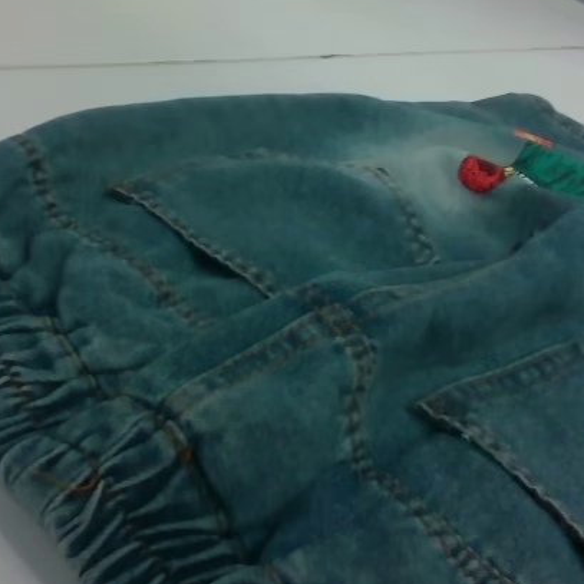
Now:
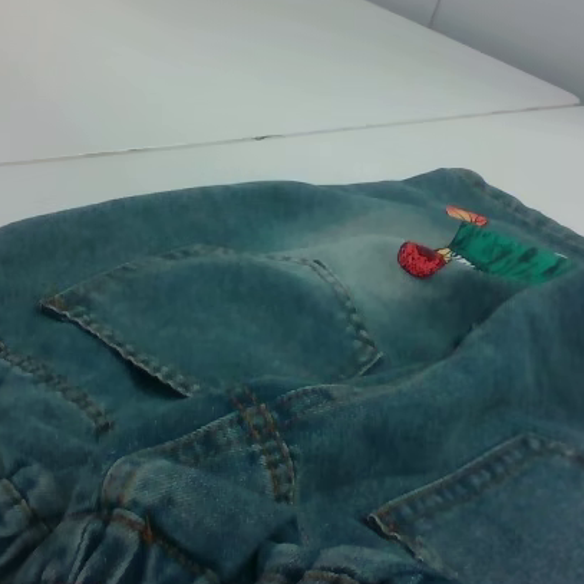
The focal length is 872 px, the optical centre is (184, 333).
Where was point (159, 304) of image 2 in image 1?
[222, 196]
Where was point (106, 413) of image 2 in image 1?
[168, 284]
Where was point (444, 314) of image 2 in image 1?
[504, 227]
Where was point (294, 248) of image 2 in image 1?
[357, 158]
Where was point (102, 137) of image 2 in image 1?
[170, 44]
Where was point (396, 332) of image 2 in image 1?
[455, 239]
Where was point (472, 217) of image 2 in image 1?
[539, 140]
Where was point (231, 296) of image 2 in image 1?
[293, 194]
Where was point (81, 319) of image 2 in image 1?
[147, 202]
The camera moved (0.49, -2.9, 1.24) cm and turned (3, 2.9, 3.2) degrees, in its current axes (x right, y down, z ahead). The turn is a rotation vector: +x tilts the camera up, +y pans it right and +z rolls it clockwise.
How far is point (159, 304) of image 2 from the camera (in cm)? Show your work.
In image 1: (222, 196)
Lens distortion: small
Corrected for the turn = (222, 196) rotated by (-3, -2.9, -3.2) degrees = (171, 242)
Disparity in y = 242 - 304 = -62 px
Pixels from centre = 242 - 333 = -91 px
Depth = (focal length · move down - pixels from centre · move ahead) / disparity = (872 · (-2.9) - (-91) · 1.24) / (-62) = (-2528.8 - (-112.84)) / (-62) = -2415.96 / (-62) = 39.0 cm
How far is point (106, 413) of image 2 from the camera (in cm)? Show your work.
In image 1: (168, 284)
Lens distortion: small
Corrected for the turn = (168, 284) rotated by (-3, -2.9, -3.2) degrees = (122, 332)
Disparity in y = 332 - 413 = -81 px
Pixels from centre = 332 - 333 = -1 px
Depth = (focal length · move down - pixels from centre · move ahead) / disparity = (872 · (-2.9) - (-1) · 1.24) / (-81) = (-2528.8 - (-1.24)) / (-81) = -2527.56 / (-81) = 31.2 cm
